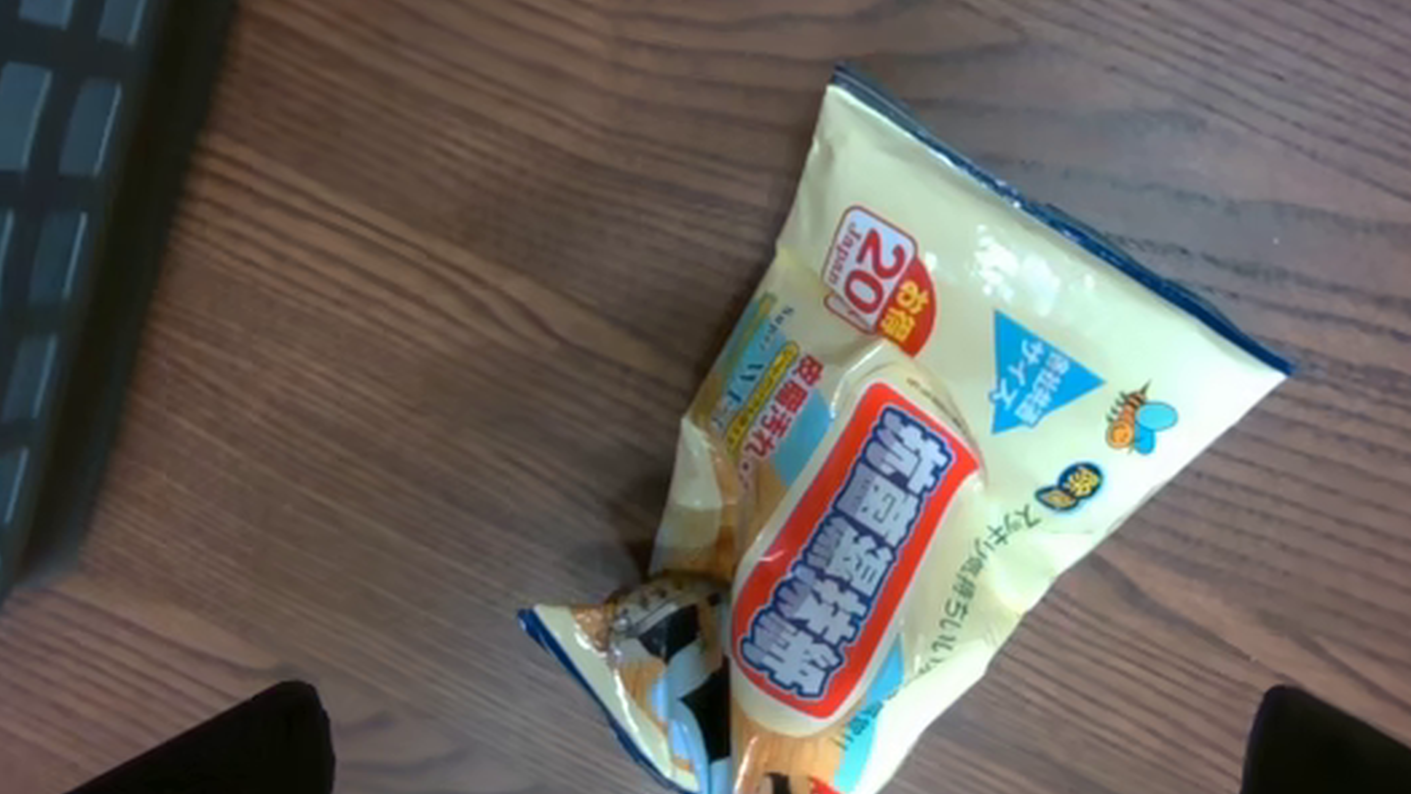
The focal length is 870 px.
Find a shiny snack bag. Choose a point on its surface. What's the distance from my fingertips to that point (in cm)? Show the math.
Where the fingertips would meet: at (763, 738), depth ~ 9.5 cm
Shiny snack bag: at (969, 387), depth ~ 21.5 cm
Forward = object depth - fingertip depth = 21.5 - 9.5 = 12.0 cm
Right of the fingertips ~ 4.9 cm
Down from the fingertips ~ -4.4 cm
Distance = sqrt(forward**2 + right**2 + down**2) = sqrt(12.0**2 + 4.9**2 + (-4.4)**2) = 13.7 cm
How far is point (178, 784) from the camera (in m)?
0.069
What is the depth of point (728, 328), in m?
0.266
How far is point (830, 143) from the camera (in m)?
0.215
